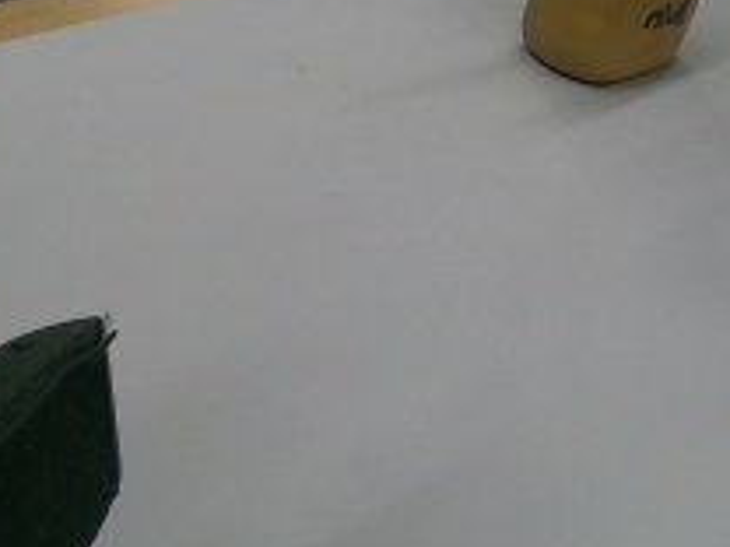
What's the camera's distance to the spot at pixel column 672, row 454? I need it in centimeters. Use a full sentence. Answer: The spot at pixel column 672, row 454 appears at a camera distance of 21.6 cm.
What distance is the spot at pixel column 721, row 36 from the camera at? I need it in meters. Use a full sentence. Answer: The distance from the camera to the spot at pixel column 721, row 36 is 0.419 m.
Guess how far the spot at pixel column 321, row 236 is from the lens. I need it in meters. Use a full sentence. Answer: From the viewpoint of this photo, the spot at pixel column 321, row 236 is 0.282 m away.
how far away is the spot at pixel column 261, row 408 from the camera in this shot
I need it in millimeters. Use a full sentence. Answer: From the viewpoint of this photo, the spot at pixel column 261, row 408 is 222 mm away.
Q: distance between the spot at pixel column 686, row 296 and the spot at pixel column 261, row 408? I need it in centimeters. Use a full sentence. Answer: The Euclidean distance from the spot at pixel column 686, row 296 to the spot at pixel column 261, row 408 measures 15.2 cm.
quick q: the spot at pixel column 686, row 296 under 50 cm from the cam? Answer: Yes.
